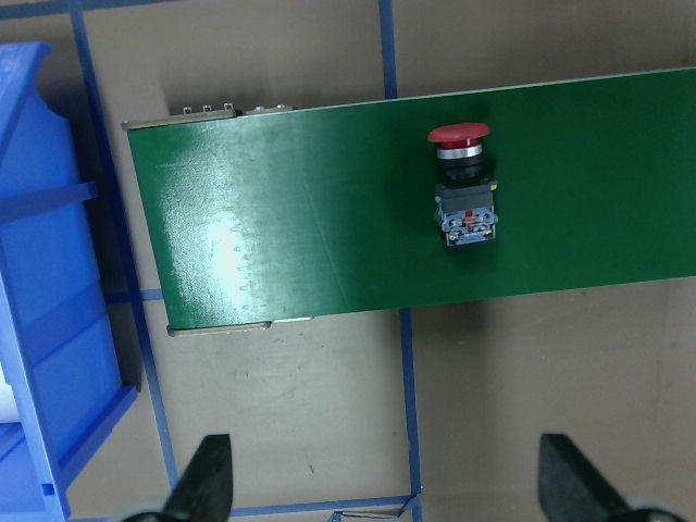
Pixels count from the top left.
Nearer to camera: the spot at pixel (295, 281), or the spot at pixel (611, 482)? -> The spot at pixel (295, 281)
Nearer to camera: the spot at pixel (488, 458), or the spot at pixel (488, 231)? -> The spot at pixel (488, 231)
Please tell me the depth of the spot at pixel (523, 265) as seen from the camera. Roughly is fine. -> Approximately 37 centimetres
camera to the spot at pixel (459, 286) distance pls
Roughly is fine. -> Approximately 37 centimetres
